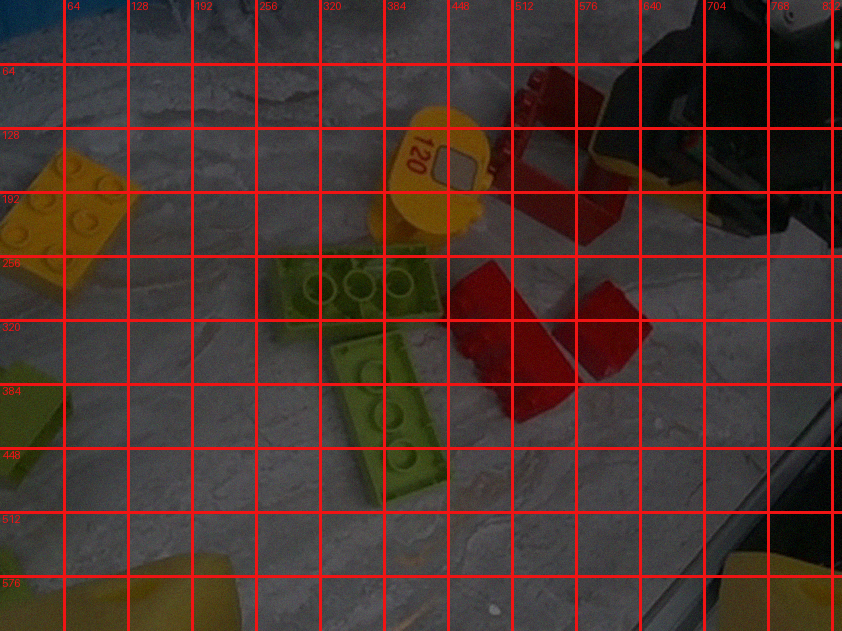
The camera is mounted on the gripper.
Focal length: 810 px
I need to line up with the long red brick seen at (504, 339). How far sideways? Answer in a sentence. Relative to the jaws, the side-to-side position of the long red brick seen at (504, 339) is 0.011 m right.
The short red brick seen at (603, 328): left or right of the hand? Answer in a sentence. Measured against the claw, the short red brick seen at (603, 328) lies right.
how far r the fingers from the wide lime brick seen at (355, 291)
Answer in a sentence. Measured from the fingertips, the wide lime brick seen at (355, 291) is 0.239 m away.
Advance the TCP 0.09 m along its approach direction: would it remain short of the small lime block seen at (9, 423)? yes
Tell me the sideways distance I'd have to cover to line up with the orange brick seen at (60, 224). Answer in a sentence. Measured left/right from the fingertips, the orange brick seen at (60, 224) sits 0.146 m left.
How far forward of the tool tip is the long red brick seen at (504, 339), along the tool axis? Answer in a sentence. The gripper's remaining advance to be level with the long red brick seen at (504, 339) is 0.216 m.
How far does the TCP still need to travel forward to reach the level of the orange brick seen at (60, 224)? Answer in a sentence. The approach depth from the fingertips to the orange brick seen at (60, 224) is about 0.192 m.
